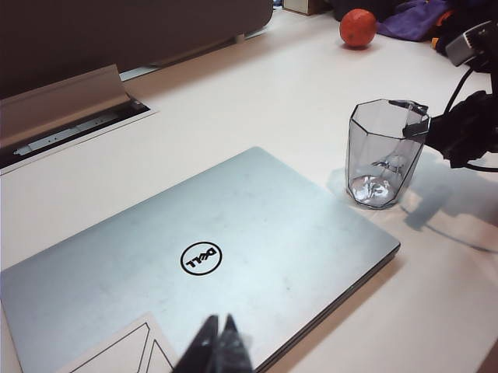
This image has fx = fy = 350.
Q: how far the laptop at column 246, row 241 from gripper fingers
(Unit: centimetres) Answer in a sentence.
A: Distance from the claw tips to the laptop at column 246, row 241 is estimated at 26.0 centimeters.
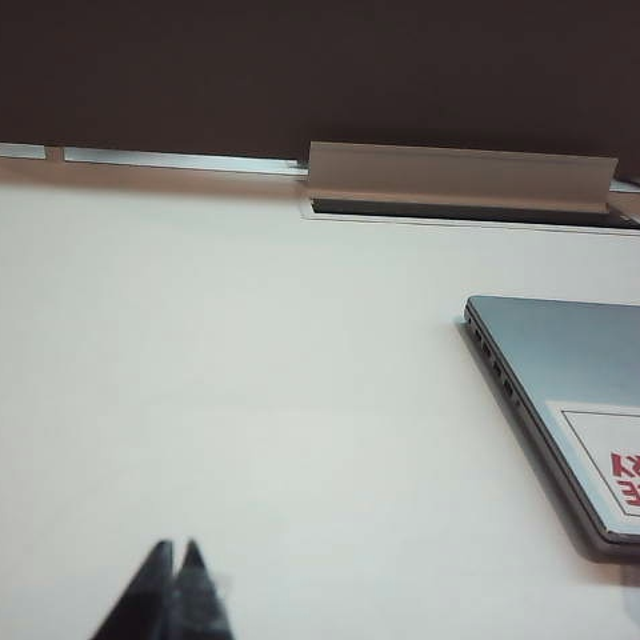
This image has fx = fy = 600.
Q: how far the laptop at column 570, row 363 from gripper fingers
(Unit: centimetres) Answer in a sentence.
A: Distance from the claw tips to the laptop at column 570, row 363 is estimated at 36.8 centimeters.
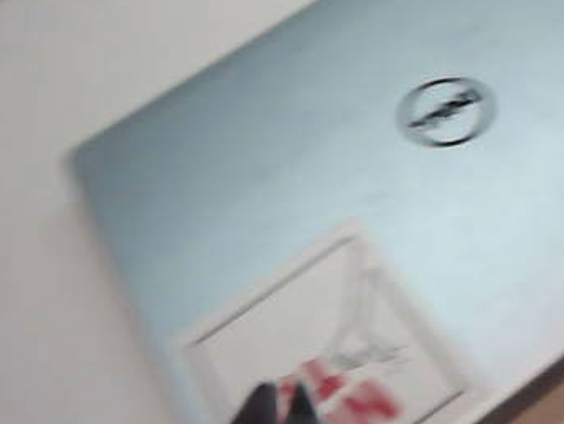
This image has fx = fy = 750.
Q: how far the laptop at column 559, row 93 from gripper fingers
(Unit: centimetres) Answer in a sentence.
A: Distance from the claw tips to the laptop at column 559, row 93 is estimated at 25.5 centimeters.
